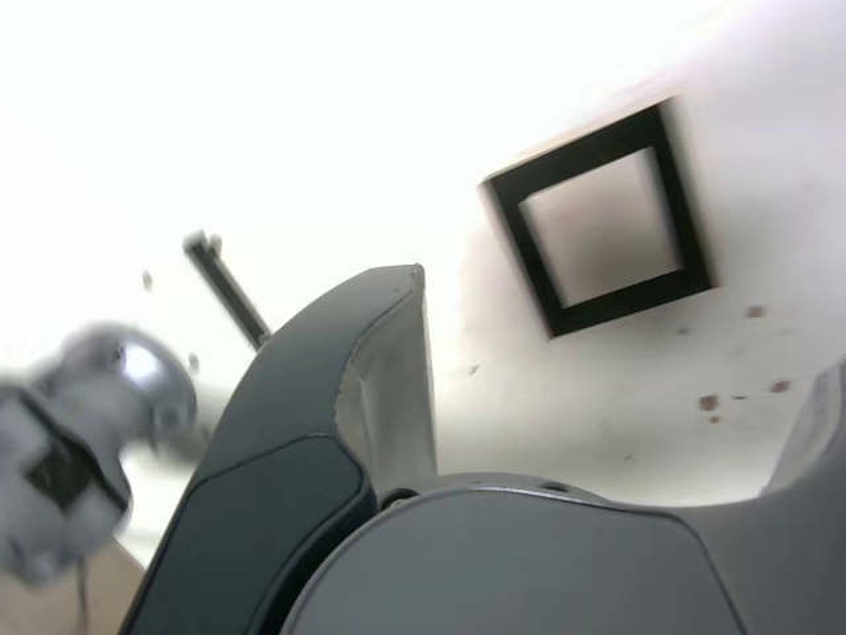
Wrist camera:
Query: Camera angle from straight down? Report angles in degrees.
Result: Approx. 31°.
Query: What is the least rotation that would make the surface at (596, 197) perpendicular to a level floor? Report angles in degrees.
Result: Approx. 90°.
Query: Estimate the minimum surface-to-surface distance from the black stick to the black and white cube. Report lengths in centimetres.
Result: Approx. 17.2 cm.
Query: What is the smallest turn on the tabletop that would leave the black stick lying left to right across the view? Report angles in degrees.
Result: Approx. 62°.
